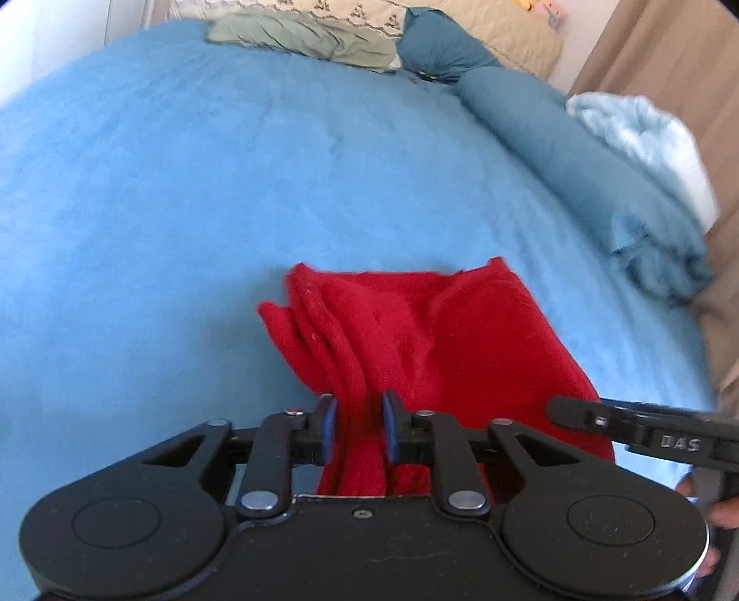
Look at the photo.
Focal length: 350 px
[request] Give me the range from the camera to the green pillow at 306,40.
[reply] 86.7 cm
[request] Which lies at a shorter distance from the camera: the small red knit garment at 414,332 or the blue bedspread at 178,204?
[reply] the small red knit garment
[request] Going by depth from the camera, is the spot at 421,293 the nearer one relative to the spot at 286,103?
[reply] yes
